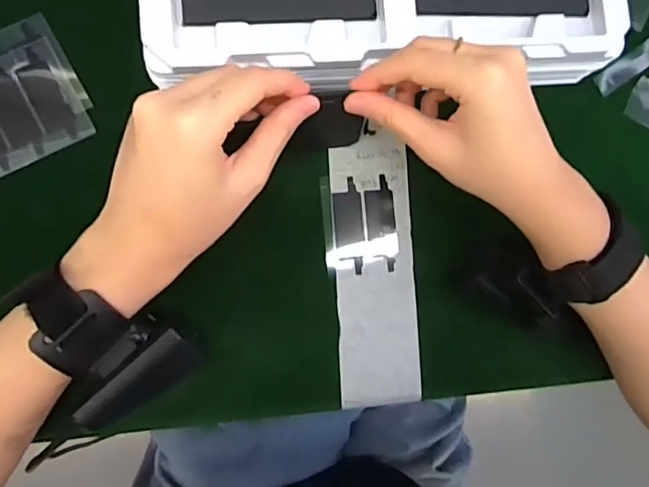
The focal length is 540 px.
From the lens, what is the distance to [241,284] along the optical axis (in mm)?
330

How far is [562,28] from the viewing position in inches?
11.93

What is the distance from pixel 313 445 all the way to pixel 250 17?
1.219 feet

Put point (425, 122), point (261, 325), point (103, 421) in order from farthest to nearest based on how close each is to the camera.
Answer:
point (261, 325) → point (103, 421) → point (425, 122)

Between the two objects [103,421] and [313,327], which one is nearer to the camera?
[103,421]

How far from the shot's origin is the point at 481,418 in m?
1.142

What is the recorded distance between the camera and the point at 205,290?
12.73 inches

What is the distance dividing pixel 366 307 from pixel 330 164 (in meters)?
0.093

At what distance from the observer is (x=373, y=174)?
0.339 meters

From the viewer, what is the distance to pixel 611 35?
0.986 feet

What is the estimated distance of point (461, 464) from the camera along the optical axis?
0.561 m

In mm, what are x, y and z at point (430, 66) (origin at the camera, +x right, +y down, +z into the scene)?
(50, -83, 245)

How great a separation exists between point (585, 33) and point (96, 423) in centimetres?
35.2

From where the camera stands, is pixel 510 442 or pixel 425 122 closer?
pixel 425 122

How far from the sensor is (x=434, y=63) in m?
0.245

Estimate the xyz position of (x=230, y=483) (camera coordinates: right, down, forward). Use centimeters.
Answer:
(-7.7, 19.7, 46.5)

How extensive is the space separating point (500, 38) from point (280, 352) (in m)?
0.229

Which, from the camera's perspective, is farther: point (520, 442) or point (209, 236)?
point (520, 442)

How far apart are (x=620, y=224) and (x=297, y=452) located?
0.338 meters

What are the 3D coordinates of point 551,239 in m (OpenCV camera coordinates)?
(0.120, -0.002, 0.280)

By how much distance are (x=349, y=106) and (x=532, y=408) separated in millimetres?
970

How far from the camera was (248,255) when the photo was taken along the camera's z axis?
0.331 metres

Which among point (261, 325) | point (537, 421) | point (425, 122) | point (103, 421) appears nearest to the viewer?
point (425, 122)
